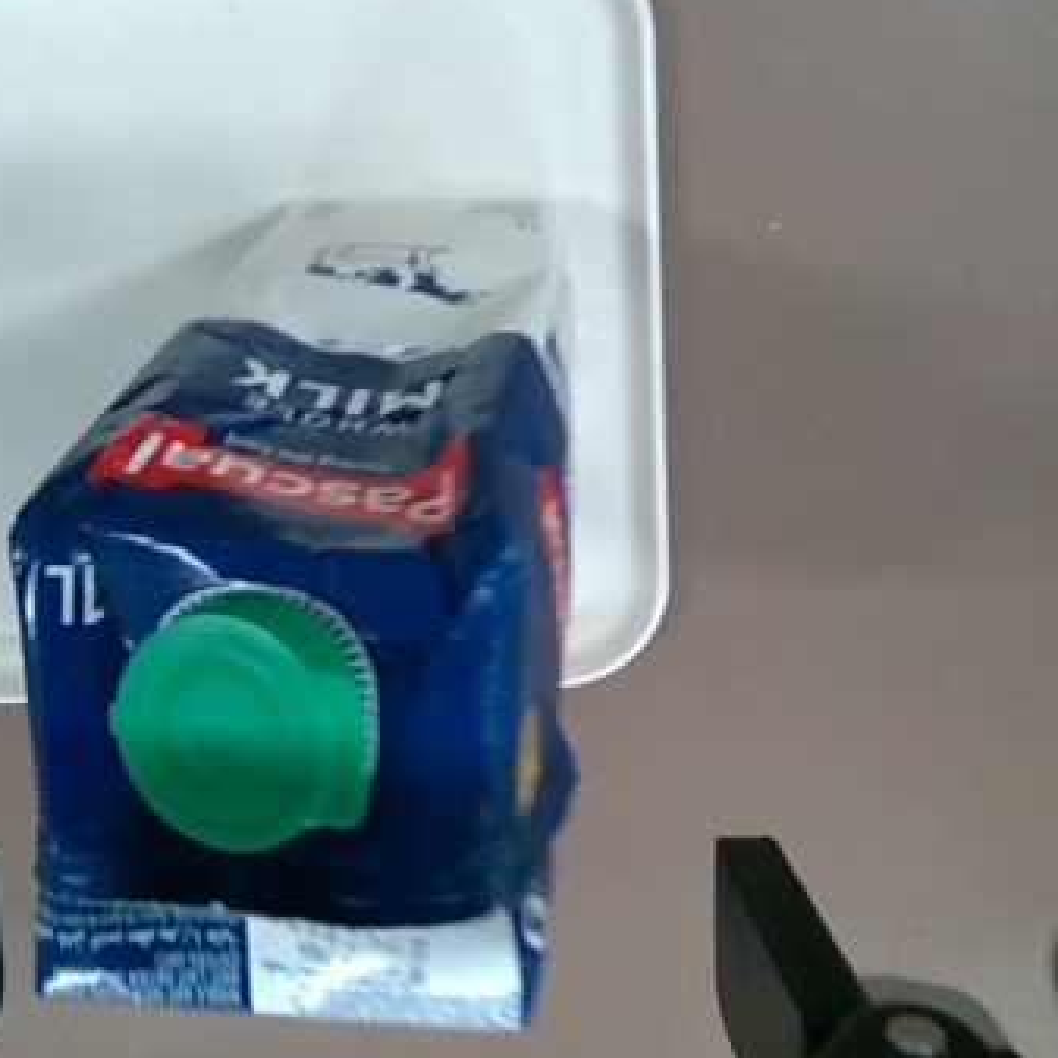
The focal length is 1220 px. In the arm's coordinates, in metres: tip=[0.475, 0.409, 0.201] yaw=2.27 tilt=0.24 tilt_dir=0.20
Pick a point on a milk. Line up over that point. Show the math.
Milk: pixel (290, 667)
Going straight down, the gripper lands at: (357, 861)
Offset right in the image: about -0.006 m
Offset up in the image: about 0.034 m
Image right, in the arm's axes = (cos(yaw), sin(yaw)) = (cos(2.27), sin(2.27)) = (-0.644, 0.765)
Image up, in the arm's axes = (-sin(yaw), cos(yaw)) = (-0.765, -0.644)
Move = offset right * image right + offset up * image up = -0.006 * (-0.644, 0.765) + 0.034 * (-0.765, -0.644) = (-0.022, -0.026) m
Target = tip + move = (0.475, 0.409) + (-0.022, -0.026) = (0.453, 0.383) m
Length of the move = sqrt((-0.022)^2 + (-0.026)^2) = 0.034 m
Lined up to begin with (within 0.02 m)? 0.034 >= 0.02, so no
